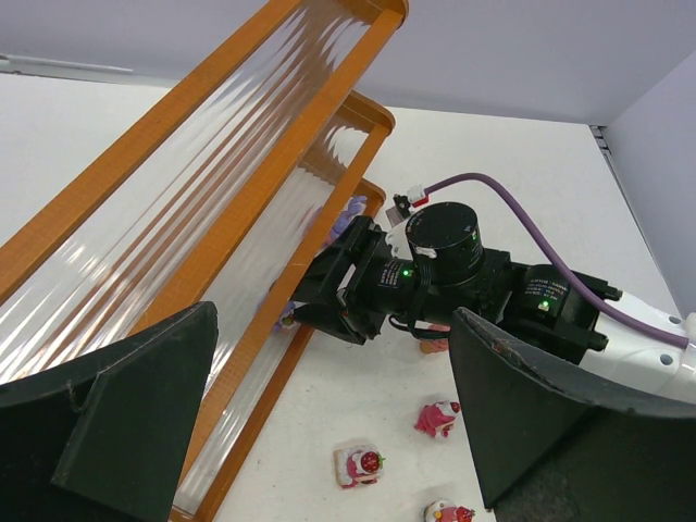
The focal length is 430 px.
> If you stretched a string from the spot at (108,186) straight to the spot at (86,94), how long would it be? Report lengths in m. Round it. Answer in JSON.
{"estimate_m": 0.47}
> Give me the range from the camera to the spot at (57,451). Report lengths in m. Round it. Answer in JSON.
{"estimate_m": 0.07}
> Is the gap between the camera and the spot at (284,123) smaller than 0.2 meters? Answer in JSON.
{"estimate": false}
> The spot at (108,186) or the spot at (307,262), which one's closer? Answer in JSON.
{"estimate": "spot at (108,186)"}
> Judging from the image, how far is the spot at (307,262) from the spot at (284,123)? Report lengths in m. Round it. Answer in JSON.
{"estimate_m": 0.14}
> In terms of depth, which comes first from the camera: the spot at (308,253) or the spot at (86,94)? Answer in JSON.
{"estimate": "spot at (308,253)"}
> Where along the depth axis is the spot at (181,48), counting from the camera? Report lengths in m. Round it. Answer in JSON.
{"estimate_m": 0.65}
